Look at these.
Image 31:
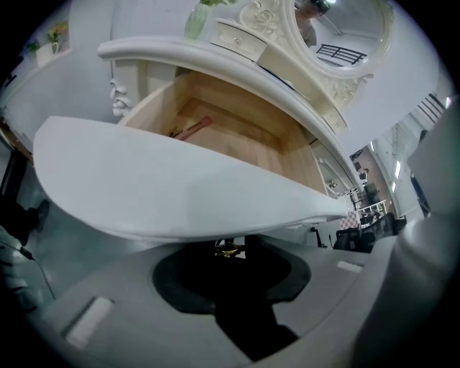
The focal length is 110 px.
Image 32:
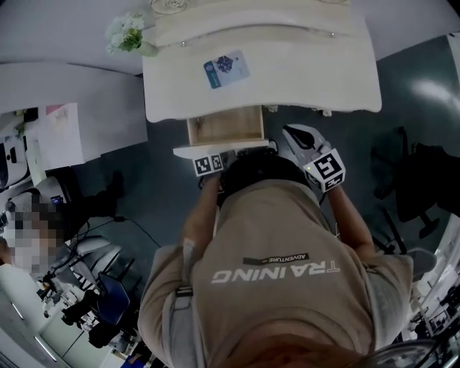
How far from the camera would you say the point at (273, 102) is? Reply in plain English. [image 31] 15.1 centimeters, roughly.
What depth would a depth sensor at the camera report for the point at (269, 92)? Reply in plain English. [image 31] 13.3 centimeters.
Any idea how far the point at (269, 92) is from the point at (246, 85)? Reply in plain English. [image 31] Somewhere around 3.7 centimeters.
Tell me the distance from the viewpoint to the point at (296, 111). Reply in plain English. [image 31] 15.8 centimeters or so.
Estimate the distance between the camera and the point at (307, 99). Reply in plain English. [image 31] It's 36.7 centimeters away.
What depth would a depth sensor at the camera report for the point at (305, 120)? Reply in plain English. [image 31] Looks like 17.0 centimeters.
